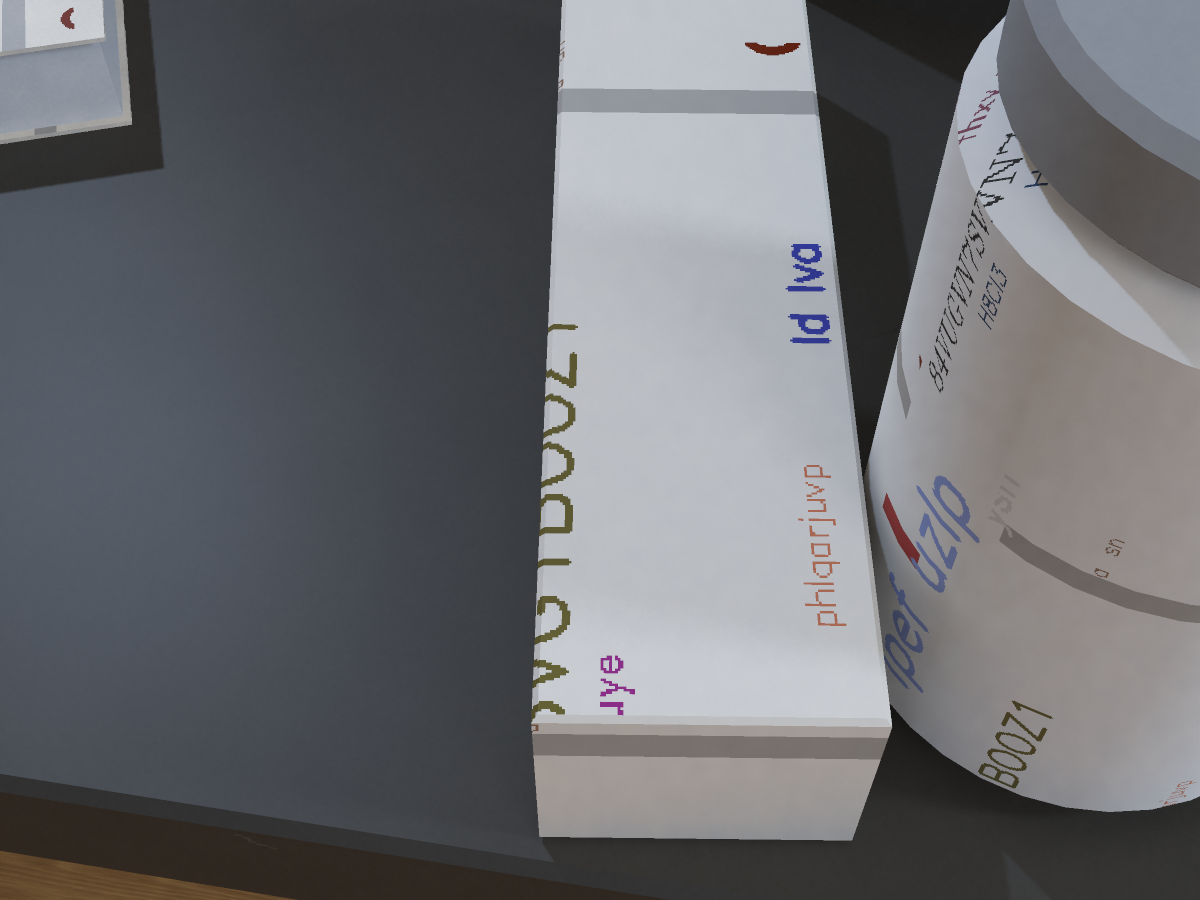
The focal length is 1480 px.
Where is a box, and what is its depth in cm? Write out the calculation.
Position in the image: (699, 444)
Opposite edges: (544, 417), (855, 420)
Apparent size = √((855 - 544)² + (420 - 417)²) = 311 px
Real size ≈ 4.5 cm
Depth = focal length · real size / apparent size = 1480 · 4.5 / 311 = 21.4 cm
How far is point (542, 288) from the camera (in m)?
0.279
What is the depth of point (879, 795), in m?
0.218
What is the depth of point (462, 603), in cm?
23.7
